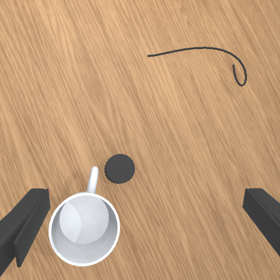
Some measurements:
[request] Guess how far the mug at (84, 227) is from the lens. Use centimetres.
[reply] 40.3 centimetres
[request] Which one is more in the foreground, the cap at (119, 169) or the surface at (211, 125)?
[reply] the cap at (119, 169)
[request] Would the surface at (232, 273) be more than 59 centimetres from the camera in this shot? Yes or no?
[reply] no
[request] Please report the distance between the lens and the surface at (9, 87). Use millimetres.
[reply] 421 millimetres
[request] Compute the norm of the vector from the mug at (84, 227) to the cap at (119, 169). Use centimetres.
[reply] 10.6 centimetres
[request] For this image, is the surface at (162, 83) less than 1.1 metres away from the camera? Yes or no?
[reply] yes
